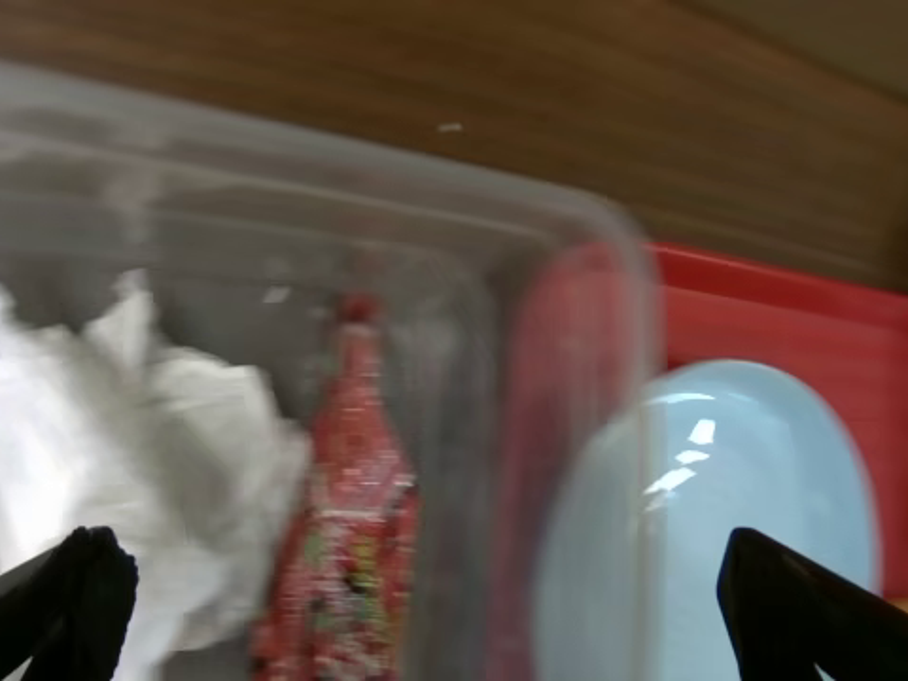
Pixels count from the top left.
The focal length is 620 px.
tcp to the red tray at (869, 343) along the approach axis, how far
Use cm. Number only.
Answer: 21.1
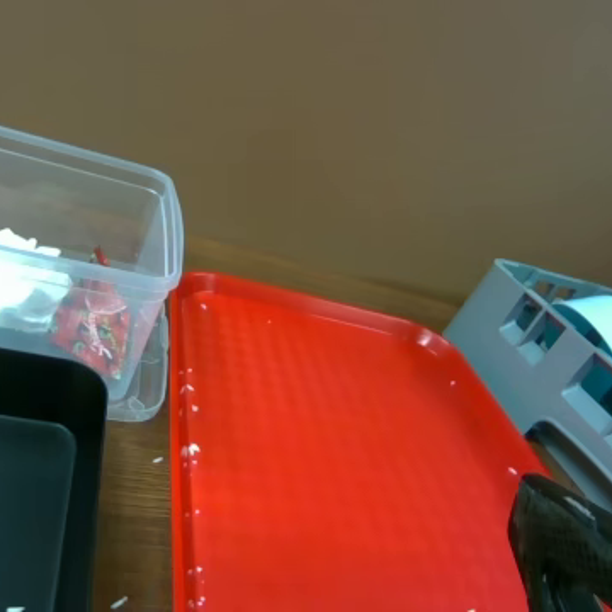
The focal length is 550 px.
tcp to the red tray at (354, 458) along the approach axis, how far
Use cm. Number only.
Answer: 22.9
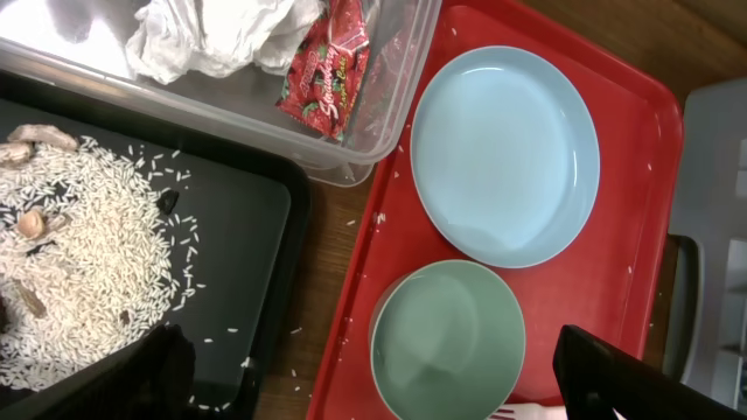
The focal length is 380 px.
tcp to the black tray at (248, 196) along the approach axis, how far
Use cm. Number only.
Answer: 17.4
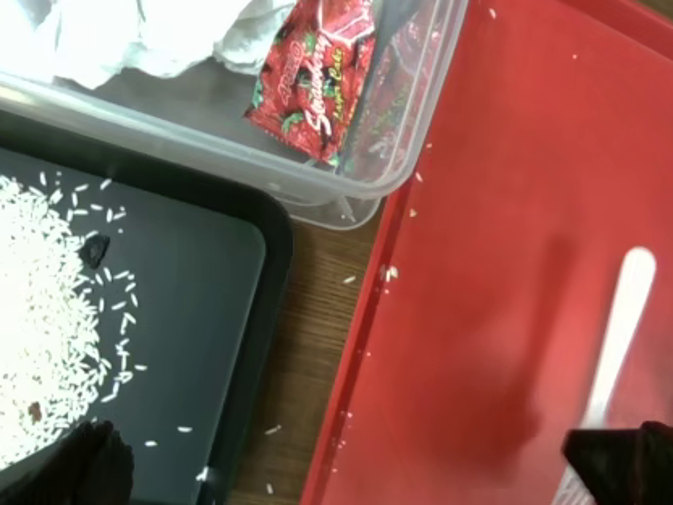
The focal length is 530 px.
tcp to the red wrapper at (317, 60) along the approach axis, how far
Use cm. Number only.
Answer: 22.0
